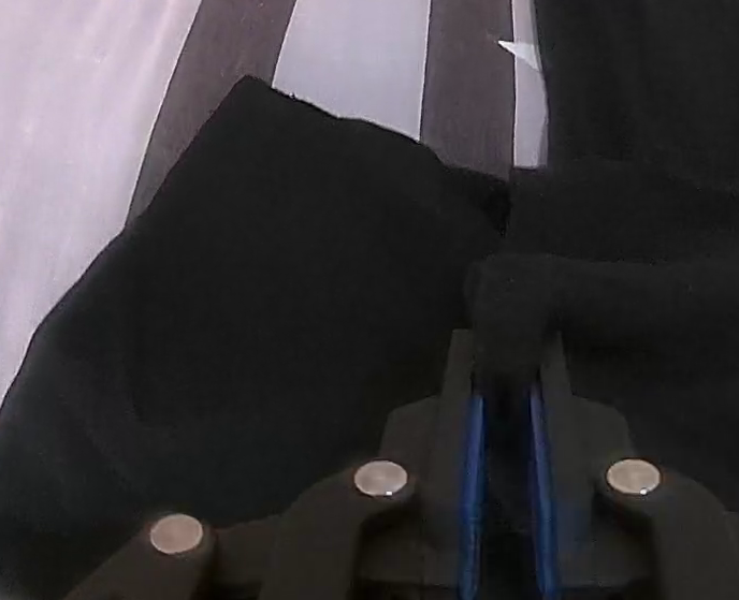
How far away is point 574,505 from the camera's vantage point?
0.251ft

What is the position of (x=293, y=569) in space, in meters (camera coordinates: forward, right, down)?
(0.067, -0.009, 0.029)

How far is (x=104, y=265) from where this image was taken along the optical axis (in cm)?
17.2

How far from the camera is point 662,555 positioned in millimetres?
63

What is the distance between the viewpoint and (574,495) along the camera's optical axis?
0.078m

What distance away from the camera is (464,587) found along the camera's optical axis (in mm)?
70

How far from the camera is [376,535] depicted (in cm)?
7.7

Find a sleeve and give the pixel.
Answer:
(264, 287)

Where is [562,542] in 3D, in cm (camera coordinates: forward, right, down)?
(7.2, 2.1, 2.9)

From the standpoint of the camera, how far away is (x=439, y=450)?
0.089m

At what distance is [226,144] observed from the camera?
19.5cm

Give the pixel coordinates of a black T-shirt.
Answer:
[683,72]
